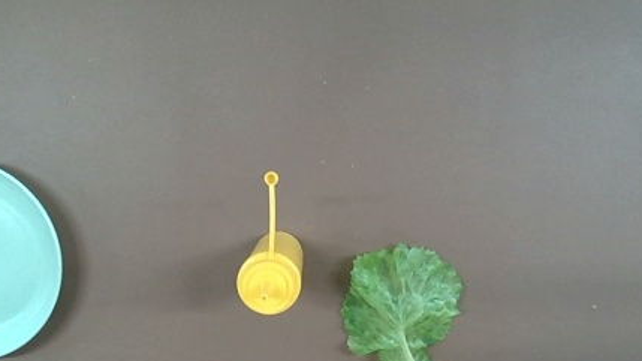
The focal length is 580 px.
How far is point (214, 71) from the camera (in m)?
0.541
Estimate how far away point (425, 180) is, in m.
0.553
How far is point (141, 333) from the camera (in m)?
0.584
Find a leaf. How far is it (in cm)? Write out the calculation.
Pixel: (400, 307)
Edges: (345, 320), (445, 336)
Size in pixels = sqrt((445 - 345)^2 + (336 - 320)^2) = 101 px
True size: about 10.0 cm
Distance = focal length * true size / size in pixels = 580 * 10.0 / 101 = 57.4 cm
